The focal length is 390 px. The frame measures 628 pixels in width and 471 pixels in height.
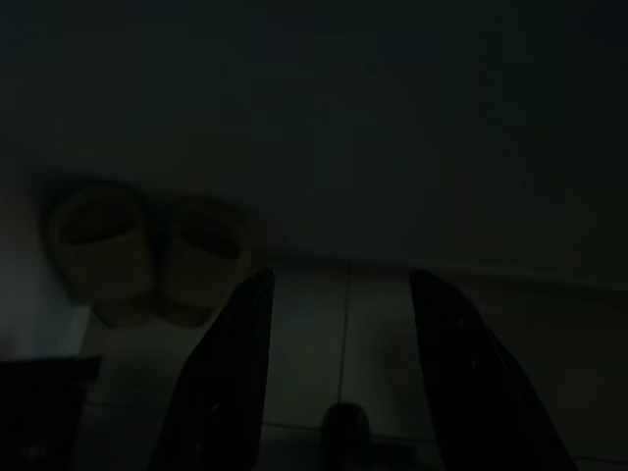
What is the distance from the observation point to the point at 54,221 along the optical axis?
0.458m

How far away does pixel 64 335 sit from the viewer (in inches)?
22.69

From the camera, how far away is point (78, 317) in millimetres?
599

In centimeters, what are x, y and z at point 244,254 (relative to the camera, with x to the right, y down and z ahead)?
(-8.8, 2.2, 49.8)

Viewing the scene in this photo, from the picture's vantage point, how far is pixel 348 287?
0.690m

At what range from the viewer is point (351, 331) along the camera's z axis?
671mm

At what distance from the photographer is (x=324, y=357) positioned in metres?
0.655

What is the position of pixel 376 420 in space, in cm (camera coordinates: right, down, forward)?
(9.9, 29.4, 62.9)

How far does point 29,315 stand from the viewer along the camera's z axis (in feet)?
1.637

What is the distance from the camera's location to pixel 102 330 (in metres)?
0.608

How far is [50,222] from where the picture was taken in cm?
46.7
